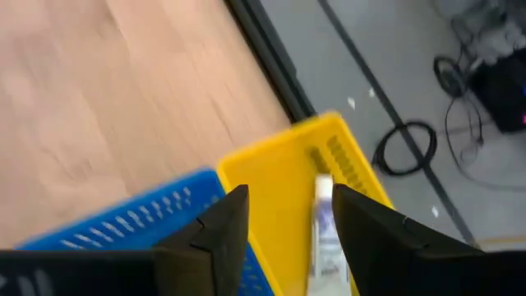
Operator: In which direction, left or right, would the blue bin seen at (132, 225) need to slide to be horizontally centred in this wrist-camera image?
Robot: right
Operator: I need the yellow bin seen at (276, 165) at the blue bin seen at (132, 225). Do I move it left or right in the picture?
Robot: left
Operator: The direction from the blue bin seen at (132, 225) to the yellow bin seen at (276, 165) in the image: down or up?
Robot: up
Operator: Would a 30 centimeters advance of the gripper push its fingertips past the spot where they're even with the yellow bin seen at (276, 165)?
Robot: Yes.
